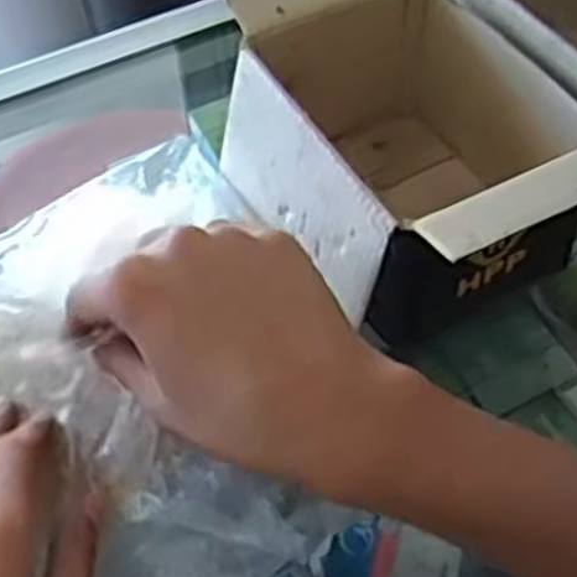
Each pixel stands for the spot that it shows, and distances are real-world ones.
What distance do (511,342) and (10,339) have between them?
289 millimetres

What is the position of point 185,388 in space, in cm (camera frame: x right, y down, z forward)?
(-3.1, 3.0, 29.1)

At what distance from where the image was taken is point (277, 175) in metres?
0.386

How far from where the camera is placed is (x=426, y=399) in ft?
0.937

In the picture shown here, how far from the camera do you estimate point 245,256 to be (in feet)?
1.022

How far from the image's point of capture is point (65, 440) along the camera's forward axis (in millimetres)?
359

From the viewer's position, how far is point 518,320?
561 mm

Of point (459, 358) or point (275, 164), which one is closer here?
point (275, 164)

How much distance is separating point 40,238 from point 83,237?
20 mm

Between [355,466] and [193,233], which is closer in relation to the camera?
[355,466]

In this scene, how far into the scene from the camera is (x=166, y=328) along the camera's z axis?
28.7cm

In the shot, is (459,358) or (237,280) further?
(459,358)

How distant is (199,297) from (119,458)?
0.309ft

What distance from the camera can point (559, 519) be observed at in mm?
278

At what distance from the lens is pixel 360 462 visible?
0.274 m

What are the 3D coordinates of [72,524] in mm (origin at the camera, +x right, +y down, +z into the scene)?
(-72, 79, 328)

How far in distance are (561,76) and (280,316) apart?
163 millimetres

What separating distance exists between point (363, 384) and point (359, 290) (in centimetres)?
7.7

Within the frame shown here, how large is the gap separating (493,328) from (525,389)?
0.146ft

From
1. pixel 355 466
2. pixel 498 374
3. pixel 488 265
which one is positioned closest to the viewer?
pixel 355 466

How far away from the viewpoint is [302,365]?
279mm

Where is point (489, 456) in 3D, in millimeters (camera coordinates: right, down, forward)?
(58, 48, 284)

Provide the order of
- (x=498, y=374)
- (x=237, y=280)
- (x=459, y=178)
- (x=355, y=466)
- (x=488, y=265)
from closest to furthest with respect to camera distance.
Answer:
(x=355, y=466)
(x=237, y=280)
(x=488, y=265)
(x=459, y=178)
(x=498, y=374)
